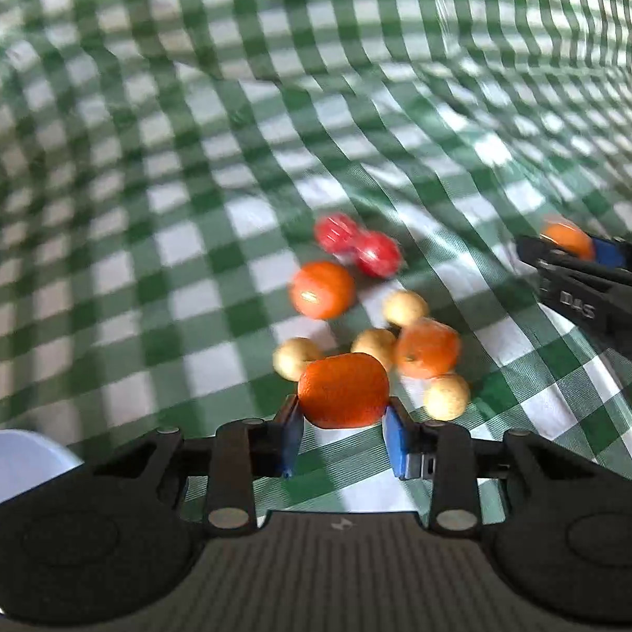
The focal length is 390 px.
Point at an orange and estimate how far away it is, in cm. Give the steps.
Location: (343, 391)
Opposite edges: (297, 390), (389, 390)
Apparent span = 389 - 297 = 92 px
Actual span ≈ 3.2 cm
Distance = focal length * actual span / apparent span = 390 * 3.2 / 92 = 13.6 cm
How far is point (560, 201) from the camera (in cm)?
30.8
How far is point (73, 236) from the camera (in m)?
0.279
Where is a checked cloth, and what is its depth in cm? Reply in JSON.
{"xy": [148, 172], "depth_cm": 31.7}
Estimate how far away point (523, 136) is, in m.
0.369
